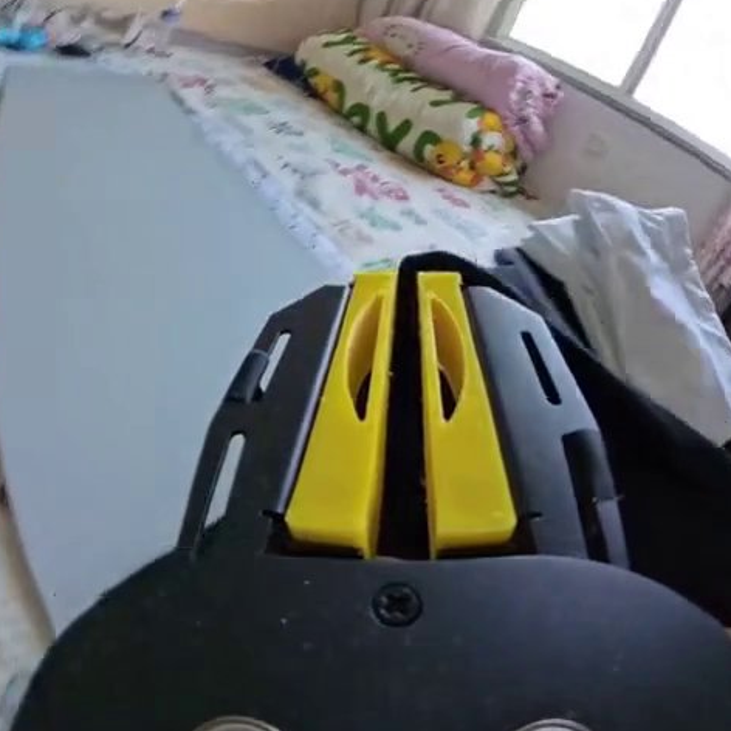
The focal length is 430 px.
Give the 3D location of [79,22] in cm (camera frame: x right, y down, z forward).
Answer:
(-100.3, -104.6, 95.3)

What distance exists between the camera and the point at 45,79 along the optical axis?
0.731 m

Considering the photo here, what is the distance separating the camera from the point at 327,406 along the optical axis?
0.278ft

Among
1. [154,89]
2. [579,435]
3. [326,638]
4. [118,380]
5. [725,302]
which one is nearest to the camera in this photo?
[326,638]

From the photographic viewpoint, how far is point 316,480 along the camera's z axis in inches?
2.91

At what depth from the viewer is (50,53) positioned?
2.843 ft

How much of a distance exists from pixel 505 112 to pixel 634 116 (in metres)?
0.605

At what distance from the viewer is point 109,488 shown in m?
0.295

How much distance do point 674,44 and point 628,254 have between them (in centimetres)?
172.0

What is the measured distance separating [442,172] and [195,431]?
1.221 meters

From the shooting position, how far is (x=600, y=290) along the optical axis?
48.4 centimetres

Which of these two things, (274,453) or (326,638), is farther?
(274,453)

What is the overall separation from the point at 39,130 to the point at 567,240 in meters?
0.901

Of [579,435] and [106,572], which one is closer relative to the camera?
[579,435]

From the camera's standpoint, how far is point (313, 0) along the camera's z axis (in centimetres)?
174.4

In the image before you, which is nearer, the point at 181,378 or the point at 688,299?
the point at 181,378

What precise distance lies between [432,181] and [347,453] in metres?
1.318

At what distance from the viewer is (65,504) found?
0.885ft

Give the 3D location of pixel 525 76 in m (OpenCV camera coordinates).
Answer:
(0.553, -0.979, 1.199)

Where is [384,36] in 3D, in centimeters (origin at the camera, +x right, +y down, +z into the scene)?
(5.6, -133.4, 143.3)

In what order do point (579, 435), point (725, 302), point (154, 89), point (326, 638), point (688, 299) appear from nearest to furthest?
1. point (326, 638)
2. point (579, 435)
3. point (688, 299)
4. point (154, 89)
5. point (725, 302)

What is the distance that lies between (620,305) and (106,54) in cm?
156.8

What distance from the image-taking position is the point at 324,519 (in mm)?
69
